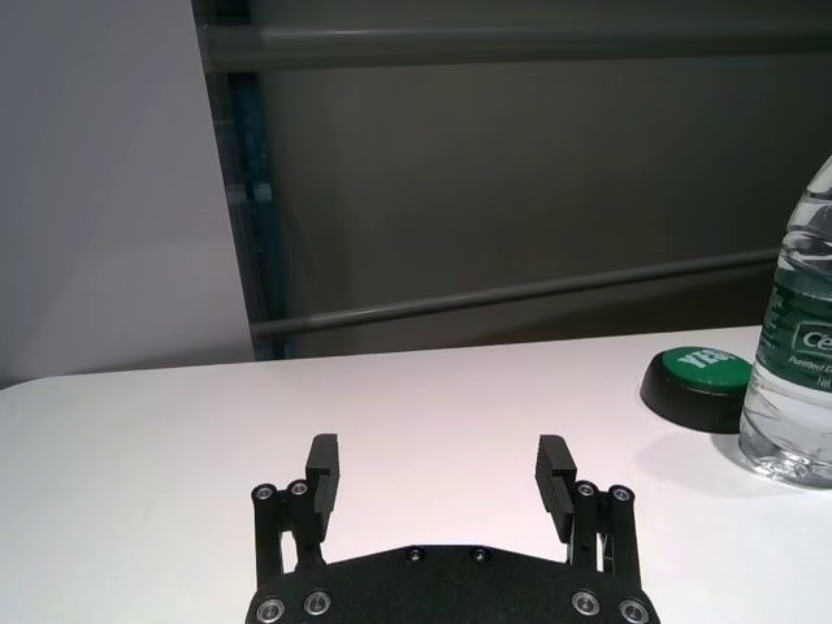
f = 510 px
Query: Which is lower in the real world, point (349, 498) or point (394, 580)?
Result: point (349, 498)
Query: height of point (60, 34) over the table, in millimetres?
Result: approximately 289 millimetres
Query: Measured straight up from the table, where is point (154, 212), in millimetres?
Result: approximately 149 millimetres
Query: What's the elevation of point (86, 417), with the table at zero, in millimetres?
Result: approximately 0 millimetres
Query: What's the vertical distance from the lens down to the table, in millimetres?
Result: approximately 219 millimetres
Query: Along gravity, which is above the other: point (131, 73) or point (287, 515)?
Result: point (131, 73)
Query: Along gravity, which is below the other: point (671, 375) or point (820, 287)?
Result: point (671, 375)
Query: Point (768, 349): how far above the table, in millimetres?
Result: approximately 83 millimetres
